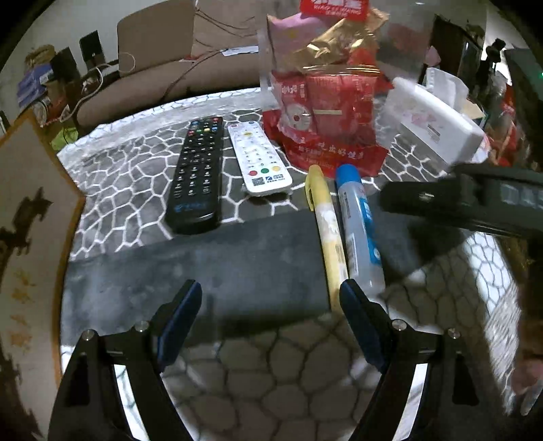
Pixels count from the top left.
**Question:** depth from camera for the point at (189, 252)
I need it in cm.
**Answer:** approximately 15 centimetres

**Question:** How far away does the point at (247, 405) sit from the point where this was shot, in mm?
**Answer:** approximately 91 millimetres

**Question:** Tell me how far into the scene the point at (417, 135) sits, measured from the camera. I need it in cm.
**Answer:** approximately 24 centimetres

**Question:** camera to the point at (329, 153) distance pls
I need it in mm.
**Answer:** approximately 185 millimetres

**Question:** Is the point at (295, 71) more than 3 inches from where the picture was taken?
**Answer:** yes

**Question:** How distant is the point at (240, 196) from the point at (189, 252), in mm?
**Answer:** approximately 66 millimetres

